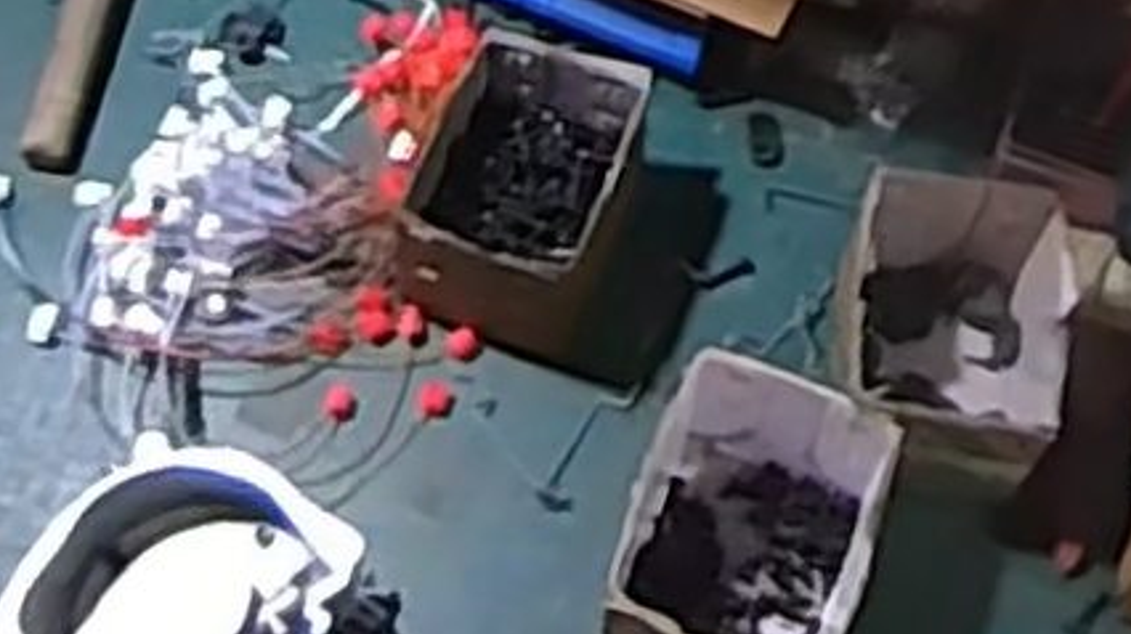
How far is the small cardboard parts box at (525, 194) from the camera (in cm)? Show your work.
Endpoints: (568, 47), (486, 342)
Real span ~ 16.8 cm
Span in pixels = sqrt((568 - 486)**2 + (342 - 47)**2) = 306 px
Focal length ~ 1870 px
Depth = focal length * real span / span in pixels = 1870 * 16.8 / 306 = 102.7 cm
